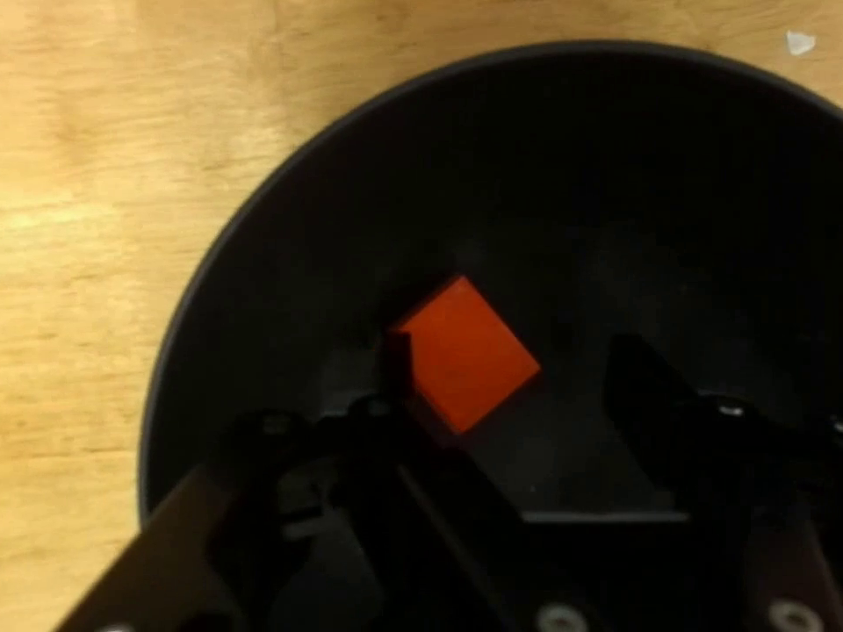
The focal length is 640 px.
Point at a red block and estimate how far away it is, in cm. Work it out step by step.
Location: (466, 356)
Opposite edges: (419, 307), (500, 404)
Size in the image = sqrt((500 - 419)**2 + (404 - 307)**2) = 126 px
True size ~ 3.3 cm
Distance = focal length * true size / size in the image = 640 * 3.3 / 126 = 16.8 cm
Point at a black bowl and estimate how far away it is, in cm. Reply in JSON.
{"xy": [587, 158], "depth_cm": 14.8}
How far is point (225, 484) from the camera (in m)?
0.099
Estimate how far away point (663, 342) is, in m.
0.181
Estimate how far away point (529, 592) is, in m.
0.071
